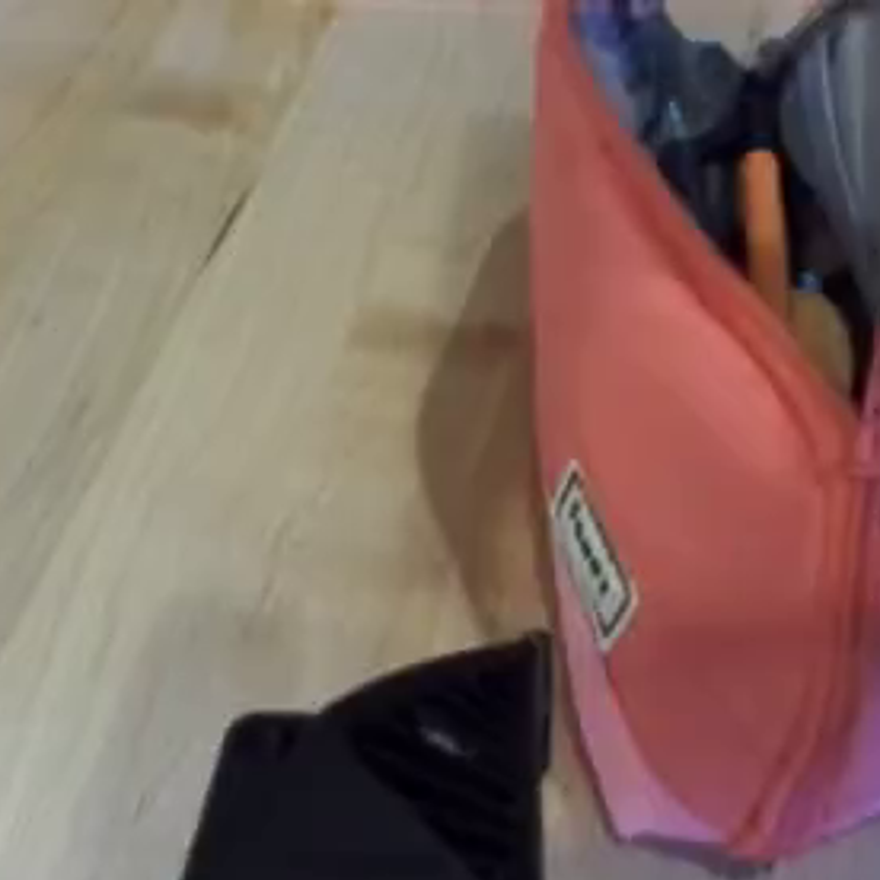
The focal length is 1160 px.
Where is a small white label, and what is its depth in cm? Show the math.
Position in the image: (601, 575)
Edge pixels: (560, 486), (623, 632)
Apparent size = √((623 − 560)² + (632 − 486)²) = 159 px
Physical size ≈ 3.3 cm
Distance from the camera = focal length × physical size / apparent size = 1160 × 3.3 / 159 = 24.1 cm
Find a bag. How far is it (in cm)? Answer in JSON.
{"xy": [747, 498], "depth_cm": 20.2}
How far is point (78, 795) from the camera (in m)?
0.253
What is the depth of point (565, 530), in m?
0.241
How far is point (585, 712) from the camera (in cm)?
25.2
